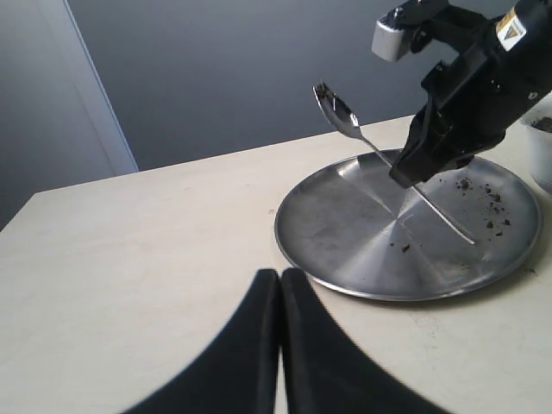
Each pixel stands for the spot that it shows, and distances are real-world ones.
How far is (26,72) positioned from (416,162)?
103.1 cm

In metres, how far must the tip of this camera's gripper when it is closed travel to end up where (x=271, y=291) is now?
0.02

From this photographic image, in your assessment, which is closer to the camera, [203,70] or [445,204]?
[445,204]

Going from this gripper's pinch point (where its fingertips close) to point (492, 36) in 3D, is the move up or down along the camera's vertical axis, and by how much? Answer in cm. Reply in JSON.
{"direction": "up", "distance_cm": 14.3}

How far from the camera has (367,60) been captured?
106.1 centimetres

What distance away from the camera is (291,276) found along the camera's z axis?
0.365 feet

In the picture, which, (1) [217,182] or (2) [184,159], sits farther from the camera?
(2) [184,159]

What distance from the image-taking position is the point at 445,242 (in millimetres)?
423

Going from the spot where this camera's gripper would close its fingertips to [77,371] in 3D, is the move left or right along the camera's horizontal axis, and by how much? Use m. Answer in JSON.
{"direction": "left", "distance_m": 0.176}

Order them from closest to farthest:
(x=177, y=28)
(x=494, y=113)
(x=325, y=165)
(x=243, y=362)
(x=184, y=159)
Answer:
(x=243, y=362) < (x=494, y=113) < (x=325, y=165) < (x=177, y=28) < (x=184, y=159)

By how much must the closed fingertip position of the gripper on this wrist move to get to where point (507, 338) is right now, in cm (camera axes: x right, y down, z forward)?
(17.3, 8.1, 20.1)

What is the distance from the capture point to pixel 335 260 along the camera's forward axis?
0.43 metres

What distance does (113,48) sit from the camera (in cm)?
102.5

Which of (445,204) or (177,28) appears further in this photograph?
(177,28)

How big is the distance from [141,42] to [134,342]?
0.81m

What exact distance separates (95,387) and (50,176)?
955 millimetres

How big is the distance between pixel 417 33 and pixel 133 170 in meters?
0.97

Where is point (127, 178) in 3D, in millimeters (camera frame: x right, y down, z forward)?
(-256, -15, 740)

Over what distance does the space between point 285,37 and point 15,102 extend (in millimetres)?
699

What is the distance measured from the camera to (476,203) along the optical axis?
46.6 centimetres

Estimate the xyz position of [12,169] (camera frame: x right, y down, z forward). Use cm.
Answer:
(-69.6, -4.9, 114.0)

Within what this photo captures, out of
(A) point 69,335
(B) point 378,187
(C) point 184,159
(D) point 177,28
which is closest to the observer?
(A) point 69,335

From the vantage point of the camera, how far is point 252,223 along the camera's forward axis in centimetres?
52.9

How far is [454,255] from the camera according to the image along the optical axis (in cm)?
40.5

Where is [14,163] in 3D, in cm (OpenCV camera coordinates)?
(-69.1, -6.5, 113.9)

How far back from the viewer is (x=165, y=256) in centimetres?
50.4

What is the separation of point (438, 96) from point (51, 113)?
103.8 centimetres
